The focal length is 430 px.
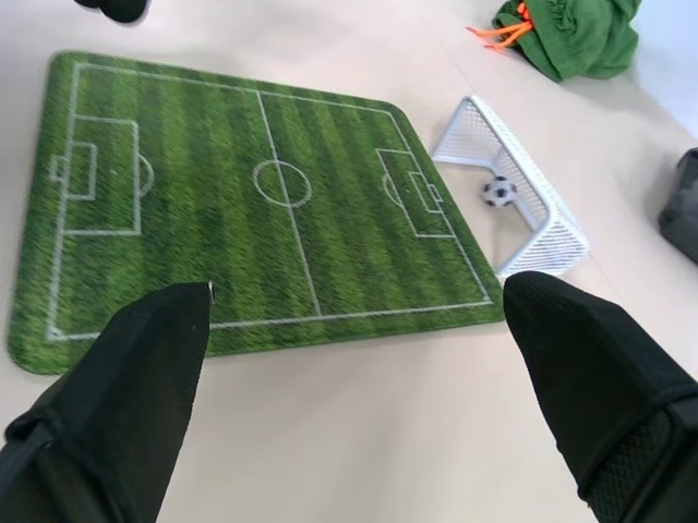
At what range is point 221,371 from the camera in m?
0.172

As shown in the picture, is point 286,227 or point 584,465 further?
point 286,227

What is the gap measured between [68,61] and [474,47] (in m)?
0.445

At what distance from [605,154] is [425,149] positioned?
254 millimetres

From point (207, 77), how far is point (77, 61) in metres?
0.075

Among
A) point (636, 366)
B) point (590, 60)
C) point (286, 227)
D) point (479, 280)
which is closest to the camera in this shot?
point (636, 366)

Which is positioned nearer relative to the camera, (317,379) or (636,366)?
(636,366)

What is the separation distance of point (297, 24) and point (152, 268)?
301 millimetres

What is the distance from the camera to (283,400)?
0.568 ft

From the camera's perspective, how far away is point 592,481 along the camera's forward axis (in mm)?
73

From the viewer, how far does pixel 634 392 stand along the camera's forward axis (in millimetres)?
63

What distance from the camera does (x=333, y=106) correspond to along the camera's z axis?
0.321 meters

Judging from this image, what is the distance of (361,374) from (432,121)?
24.9 cm

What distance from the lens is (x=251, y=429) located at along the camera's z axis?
0.162 metres

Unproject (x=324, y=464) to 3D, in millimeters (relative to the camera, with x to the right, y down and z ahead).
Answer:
(-7, 78, 163)

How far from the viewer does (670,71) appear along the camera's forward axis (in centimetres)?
65.9

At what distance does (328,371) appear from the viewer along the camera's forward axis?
18.8cm

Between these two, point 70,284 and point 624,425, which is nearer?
point 624,425

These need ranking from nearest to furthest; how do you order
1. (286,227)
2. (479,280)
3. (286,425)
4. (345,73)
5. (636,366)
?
(636,366) < (286,425) < (286,227) < (479,280) < (345,73)

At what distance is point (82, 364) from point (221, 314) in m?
0.124

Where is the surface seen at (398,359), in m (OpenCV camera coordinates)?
(0.026, 0.047, 0.205)

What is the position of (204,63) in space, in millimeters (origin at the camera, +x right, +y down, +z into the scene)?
(-96, -137, 299)

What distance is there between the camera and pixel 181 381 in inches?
3.22
